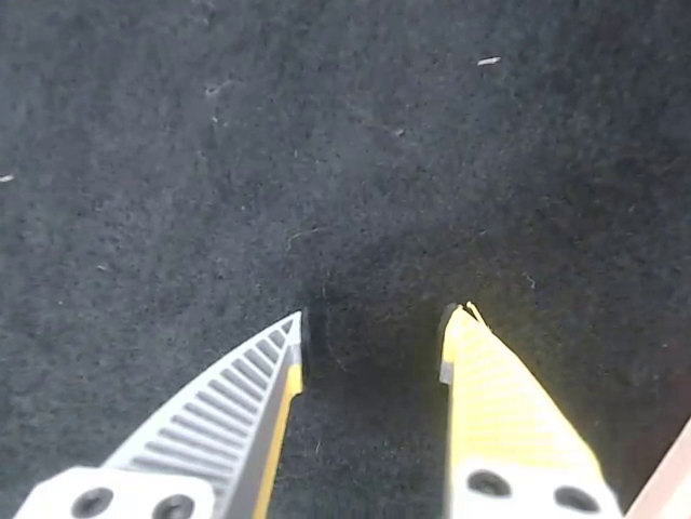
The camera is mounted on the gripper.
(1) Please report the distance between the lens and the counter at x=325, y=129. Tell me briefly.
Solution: Around 11.7cm.
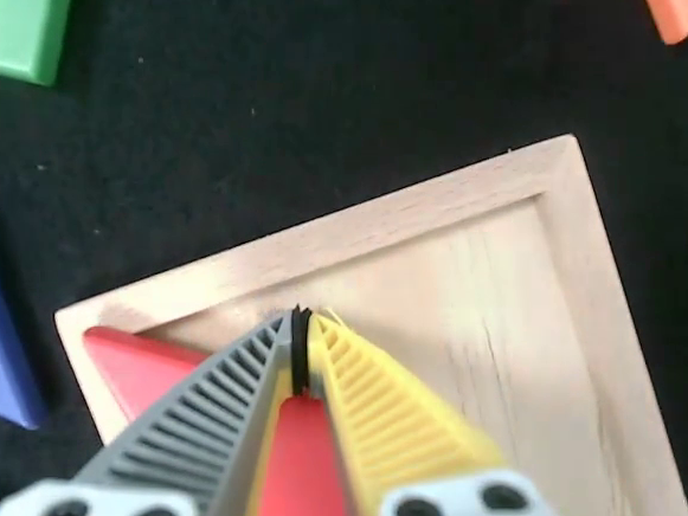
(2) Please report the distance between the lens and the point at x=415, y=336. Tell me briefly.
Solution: Around 13.2cm.
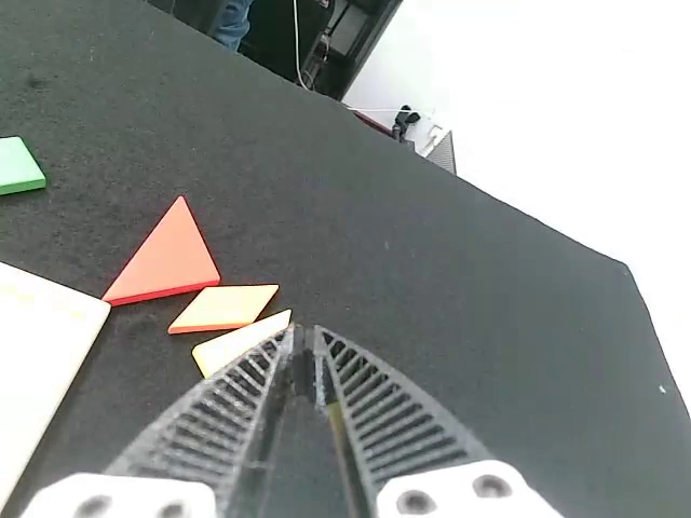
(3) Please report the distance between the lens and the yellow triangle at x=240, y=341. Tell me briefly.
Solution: Around 27.8cm.
